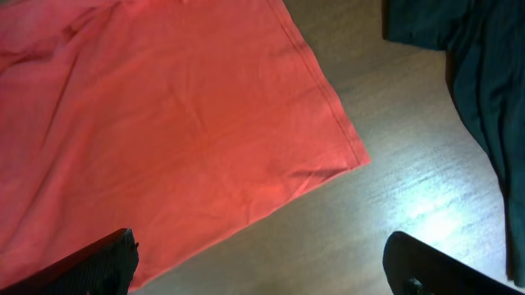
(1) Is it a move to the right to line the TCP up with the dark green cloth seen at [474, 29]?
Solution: Yes.
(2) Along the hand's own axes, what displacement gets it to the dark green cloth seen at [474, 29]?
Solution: 0.255 m right, 0.068 m up and 0.276 m forward.
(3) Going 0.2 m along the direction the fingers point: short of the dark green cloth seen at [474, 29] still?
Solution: Yes.
